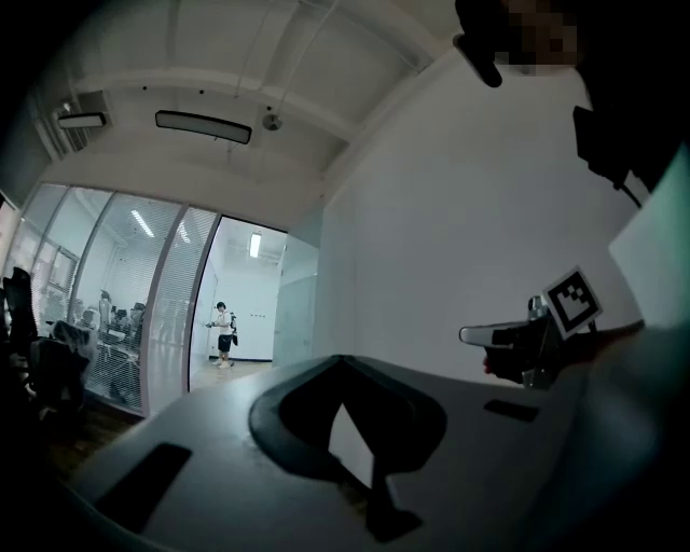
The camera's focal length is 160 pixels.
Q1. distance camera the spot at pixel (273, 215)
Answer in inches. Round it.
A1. Approximately 77 in

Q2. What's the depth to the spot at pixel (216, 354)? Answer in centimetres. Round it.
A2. Approximately 371 cm

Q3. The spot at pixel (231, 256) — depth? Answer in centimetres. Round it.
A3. Approximately 457 cm

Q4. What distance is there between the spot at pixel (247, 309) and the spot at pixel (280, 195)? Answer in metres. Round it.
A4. Approximately 3.90 m

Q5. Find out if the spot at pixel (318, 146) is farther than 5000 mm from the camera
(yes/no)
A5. No

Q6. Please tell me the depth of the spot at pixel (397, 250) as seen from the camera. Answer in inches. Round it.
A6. Approximately 32 in

